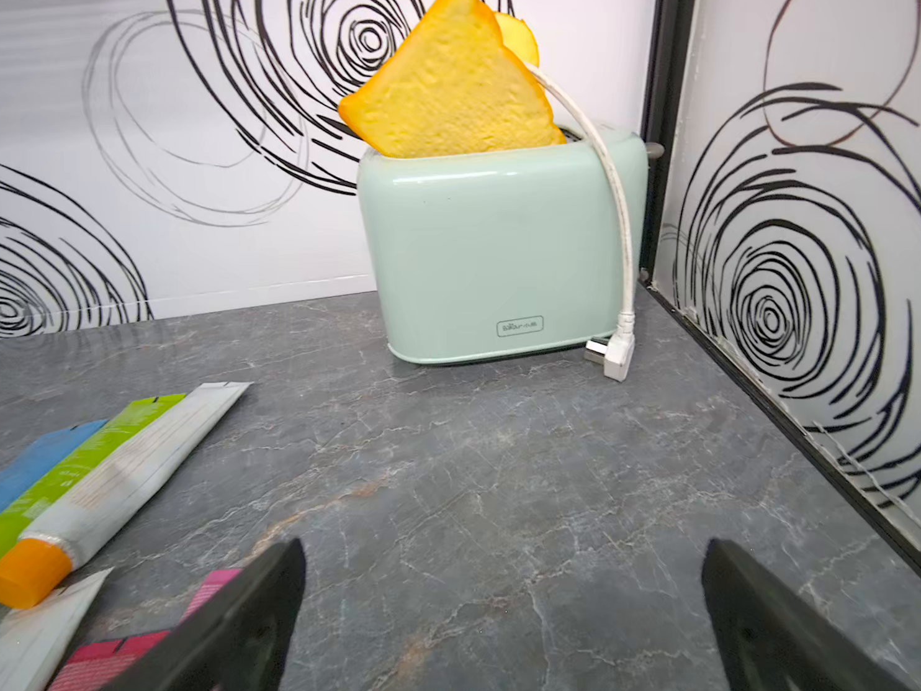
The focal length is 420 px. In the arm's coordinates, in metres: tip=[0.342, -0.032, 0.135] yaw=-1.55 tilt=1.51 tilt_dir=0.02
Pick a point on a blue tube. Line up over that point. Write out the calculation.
Blue tube: at (55, 445)
Going straight down, the gripper lands: below the image
Gap right in the image ≈ -0.339 m
Gap up in the image ≈ 0.161 m
Image right, in the arm's axes = (cos(yaw), sin(yaw)) = (cos(-1.55), sin(-1.55)) = (0.021, -1.000)
Image up, in the arm's axes = (-sin(yaw), cos(yaw)) = (1.000, 0.021)
Move = gap right × image right + gap up × image up = -0.339 × (0.021, -1.000) + 0.161 × (1.000, 0.021) = (0.154, 0.342) m
Target = tip + move = (0.342, -0.032) + (0.154, 0.342) = (0.496, 0.310) m
Distance to move = √(0.154² + 0.342²) = 0.375 m
Already lined up (within 0.02 m)? 0.375 ≥ 0.02, so no
